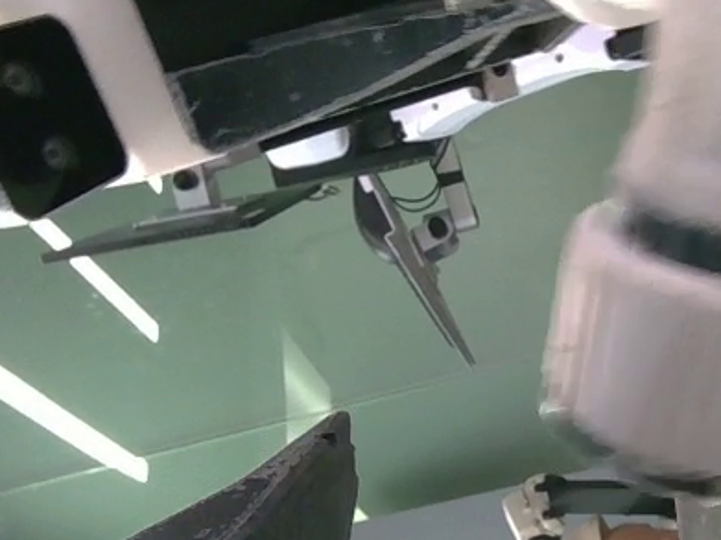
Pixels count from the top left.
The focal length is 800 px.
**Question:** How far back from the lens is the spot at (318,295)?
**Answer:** approximately 59.3 in

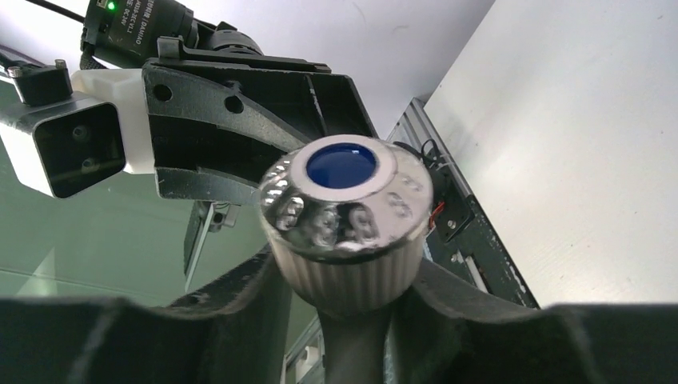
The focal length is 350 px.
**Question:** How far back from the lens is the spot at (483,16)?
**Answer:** approximately 28.3 in

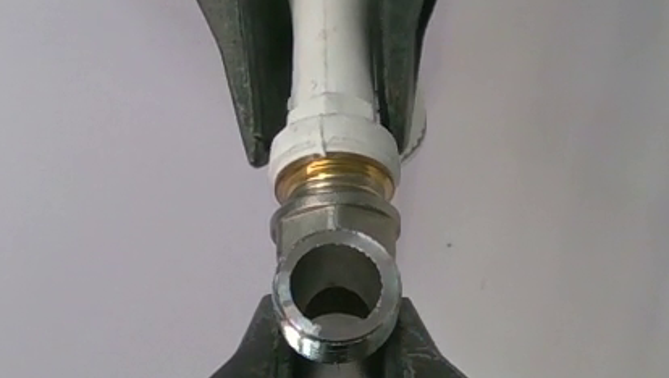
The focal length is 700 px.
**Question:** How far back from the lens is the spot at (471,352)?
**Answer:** approximately 21.7 in

